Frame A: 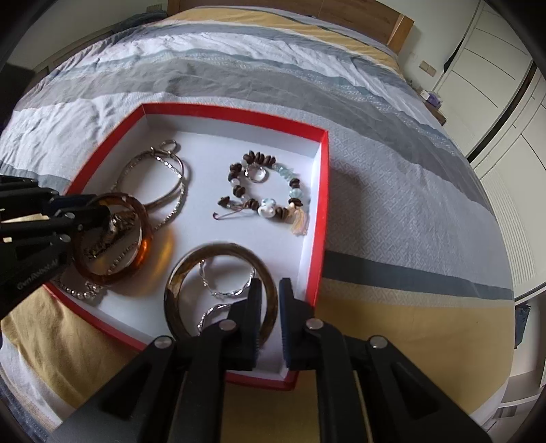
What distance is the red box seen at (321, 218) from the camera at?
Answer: 13.6 centimeters, roughly.
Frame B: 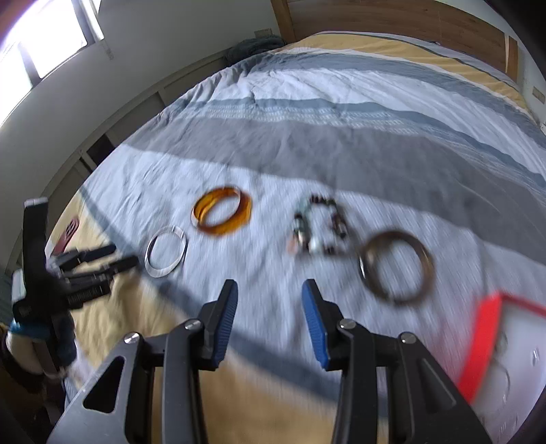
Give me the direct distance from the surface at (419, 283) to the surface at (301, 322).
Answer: It's about 11.2 centimeters.
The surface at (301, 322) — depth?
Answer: The depth is 16.1 centimeters.
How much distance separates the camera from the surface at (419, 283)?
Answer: Roughly 14.9 centimeters from the viewpoint.
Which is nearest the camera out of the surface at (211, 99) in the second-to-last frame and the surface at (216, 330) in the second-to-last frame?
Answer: The surface at (216, 330) in the second-to-last frame is nearer.
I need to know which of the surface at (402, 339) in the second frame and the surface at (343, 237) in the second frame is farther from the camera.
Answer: Probably the surface at (343, 237) in the second frame.
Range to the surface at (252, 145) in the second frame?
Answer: Its depth is about 33.0 centimeters.
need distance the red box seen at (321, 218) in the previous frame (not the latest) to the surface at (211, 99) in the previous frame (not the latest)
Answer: The distance is about 22.1 centimeters.
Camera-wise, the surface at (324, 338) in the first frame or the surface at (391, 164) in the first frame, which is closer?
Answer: That would be the surface at (324, 338) in the first frame.
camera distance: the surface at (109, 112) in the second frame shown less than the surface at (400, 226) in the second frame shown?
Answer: no
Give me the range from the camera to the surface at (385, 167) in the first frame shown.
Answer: Roughly 22.5 centimeters from the viewpoint.
